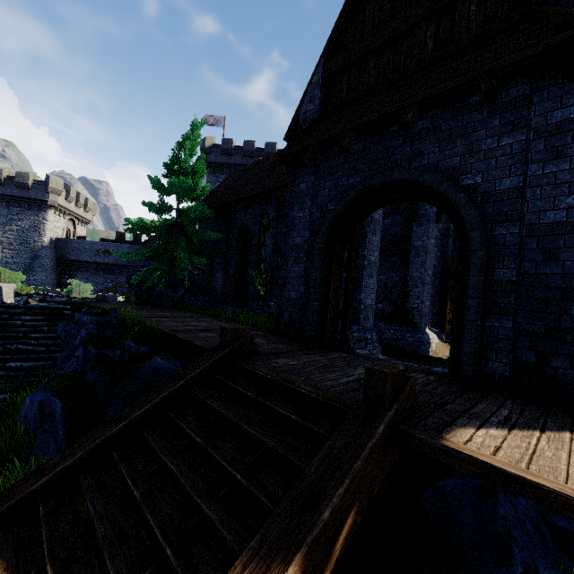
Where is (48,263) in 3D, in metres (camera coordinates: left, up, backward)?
(27.74, 2.77, -33.44)

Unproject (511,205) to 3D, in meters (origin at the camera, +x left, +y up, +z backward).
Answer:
(-3.56, 1.28, -4.54)

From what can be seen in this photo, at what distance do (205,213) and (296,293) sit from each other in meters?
8.85

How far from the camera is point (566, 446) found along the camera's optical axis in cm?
283

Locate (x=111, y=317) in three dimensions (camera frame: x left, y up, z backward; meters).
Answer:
(4.92, -0.84, -8.05)

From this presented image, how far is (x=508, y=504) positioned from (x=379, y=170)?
582 centimetres

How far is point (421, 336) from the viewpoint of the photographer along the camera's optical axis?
13.1 metres

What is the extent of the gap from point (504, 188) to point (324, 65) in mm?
5869

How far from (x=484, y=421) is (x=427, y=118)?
539cm

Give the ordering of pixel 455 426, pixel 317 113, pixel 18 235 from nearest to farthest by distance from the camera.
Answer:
pixel 455 426
pixel 317 113
pixel 18 235

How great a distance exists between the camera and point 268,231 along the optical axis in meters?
13.3

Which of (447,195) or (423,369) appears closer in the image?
(447,195)

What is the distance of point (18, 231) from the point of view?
32.7 m

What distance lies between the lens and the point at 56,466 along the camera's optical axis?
138 inches

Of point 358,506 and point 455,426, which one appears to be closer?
point 358,506

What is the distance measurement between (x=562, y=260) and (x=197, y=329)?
754 cm

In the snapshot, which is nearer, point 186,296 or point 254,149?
point 186,296

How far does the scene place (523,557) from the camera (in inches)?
84.0

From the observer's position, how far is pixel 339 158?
709 centimetres

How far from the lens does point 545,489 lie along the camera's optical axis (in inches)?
81.5

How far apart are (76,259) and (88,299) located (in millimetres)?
24259

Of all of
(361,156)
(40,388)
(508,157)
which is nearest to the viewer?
(508,157)

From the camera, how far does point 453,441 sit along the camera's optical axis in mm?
2625
